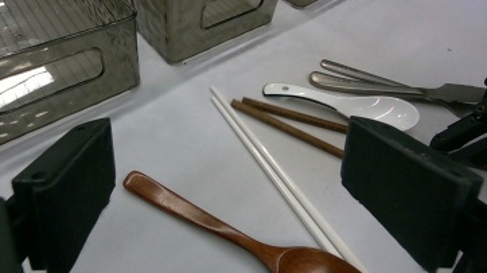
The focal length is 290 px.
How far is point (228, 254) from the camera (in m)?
0.192
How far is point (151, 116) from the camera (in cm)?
25.7
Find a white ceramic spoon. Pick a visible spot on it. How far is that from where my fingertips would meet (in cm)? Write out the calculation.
Where the fingertips would meet: at (230, 131), depth ≈ 11.4 cm
White ceramic spoon: at (389, 109), depth ≈ 26.5 cm
Forward = object depth - fingertip depth = 26.5 - 11.4 = 15.1 cm
Right of the fingertips ≈ 15.8 cm
Down from the fingertips ≈ -1.0 cm
Total distance = √(forward² + right² + down²) = √(15.1² + 15.8² + (-1.0)²) = 21.9 cm
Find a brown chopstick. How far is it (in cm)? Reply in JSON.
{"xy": [258, 114], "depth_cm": 26.4}
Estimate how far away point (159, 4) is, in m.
0.255
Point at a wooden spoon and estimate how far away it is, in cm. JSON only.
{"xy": [285, 260], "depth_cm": 18.3}
